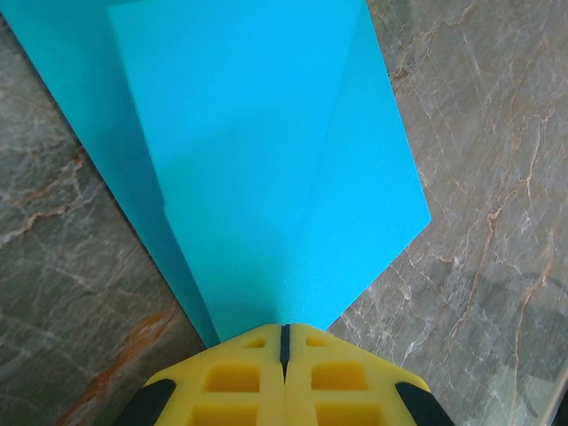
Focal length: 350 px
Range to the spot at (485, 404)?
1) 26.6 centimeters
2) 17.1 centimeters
2
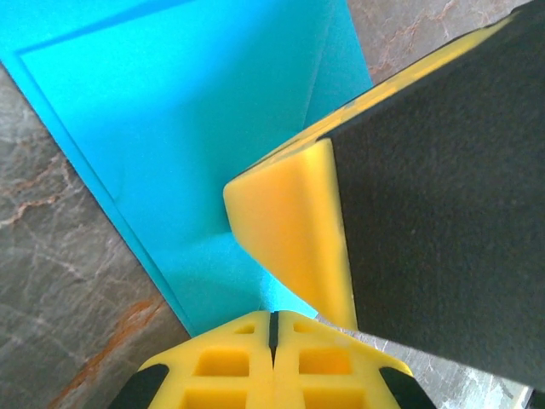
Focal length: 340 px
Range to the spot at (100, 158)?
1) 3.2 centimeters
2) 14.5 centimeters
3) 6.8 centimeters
3
